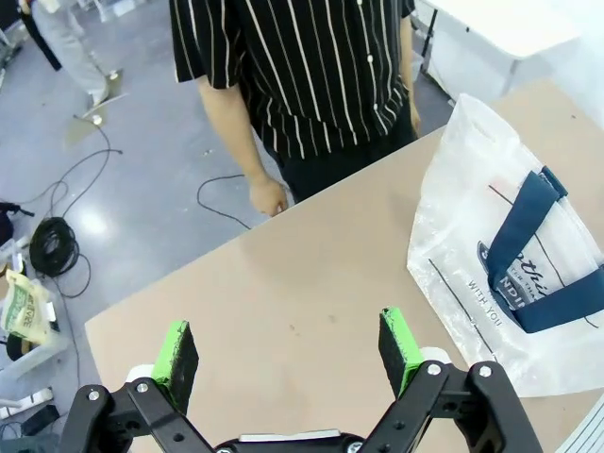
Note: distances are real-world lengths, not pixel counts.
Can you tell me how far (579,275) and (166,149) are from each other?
2.02 m

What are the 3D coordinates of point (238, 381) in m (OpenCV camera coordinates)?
(-0.099, 0.194, 0.446)

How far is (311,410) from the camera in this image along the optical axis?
42.4 cm

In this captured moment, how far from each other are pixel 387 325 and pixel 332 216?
42.7 cm

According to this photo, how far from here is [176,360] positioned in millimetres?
106

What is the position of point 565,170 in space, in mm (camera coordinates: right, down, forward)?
(530, -151, 553)

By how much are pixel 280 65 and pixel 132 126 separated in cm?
192.5

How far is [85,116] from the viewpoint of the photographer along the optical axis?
6.736ft

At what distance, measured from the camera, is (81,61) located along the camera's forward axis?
5.256 ft

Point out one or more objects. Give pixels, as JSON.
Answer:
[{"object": "bag", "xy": [491, 255]}]

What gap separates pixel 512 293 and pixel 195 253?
1.44m

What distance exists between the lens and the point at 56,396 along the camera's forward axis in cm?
133.2

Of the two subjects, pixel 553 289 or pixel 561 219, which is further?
pixel 553 289

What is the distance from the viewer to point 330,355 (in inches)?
17.91

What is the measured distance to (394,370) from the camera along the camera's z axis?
0.11 metres

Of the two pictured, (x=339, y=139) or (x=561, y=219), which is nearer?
(x=561, y=219)

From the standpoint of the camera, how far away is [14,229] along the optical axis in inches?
68.09

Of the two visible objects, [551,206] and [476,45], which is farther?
[476,45]
